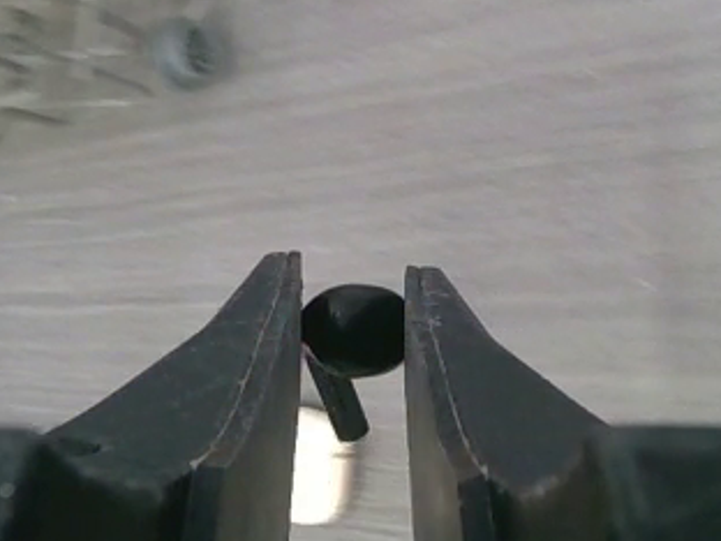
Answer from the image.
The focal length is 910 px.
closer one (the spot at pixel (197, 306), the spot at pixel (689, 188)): The spot at pixel (689, 188)
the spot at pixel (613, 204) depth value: 33 centimetres
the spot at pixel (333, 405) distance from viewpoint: 16 centimetres
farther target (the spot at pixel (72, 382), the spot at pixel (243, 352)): The spot at pixel (72, 382)
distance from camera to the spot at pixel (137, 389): 9 centimetres
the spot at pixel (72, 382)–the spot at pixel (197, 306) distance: 9 centimetres
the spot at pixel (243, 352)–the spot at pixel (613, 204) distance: 25 centimetres
